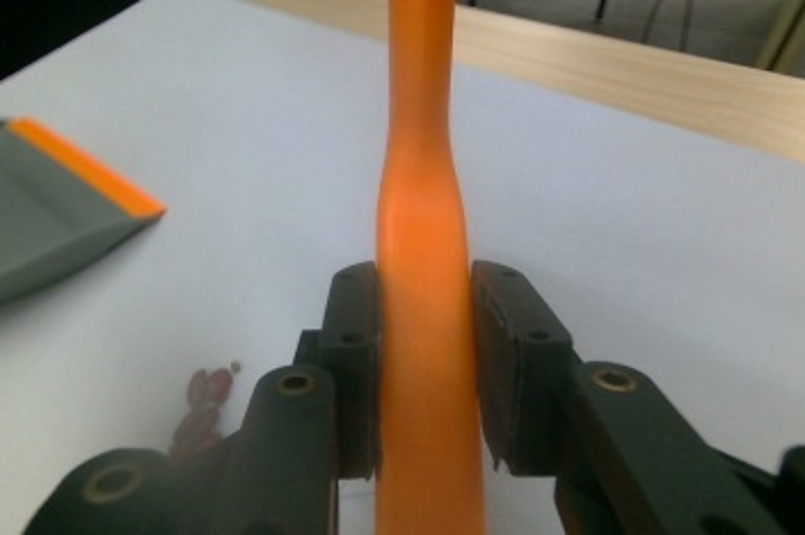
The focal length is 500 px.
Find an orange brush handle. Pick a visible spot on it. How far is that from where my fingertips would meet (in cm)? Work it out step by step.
Where the fingertips would meet: at (417, 311), depth ≈ 11.2 cm
Orange brush handle: at (428, 485), depth ≈ 7.3 cm
Forward = object depth - fingertip depth = 7.3 - 11.2 = -3.9 cm
Right of the fingertips ≈ -0.1 cm
Down from the fingertips ≈ 2.3 cm
Distance = √(forward² + right² + down²) = √((-3.9)² + (-0.1)² + 2.3²) = 4.5 cm
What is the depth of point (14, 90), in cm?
38.4
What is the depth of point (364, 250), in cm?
23.4
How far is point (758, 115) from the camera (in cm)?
27.8
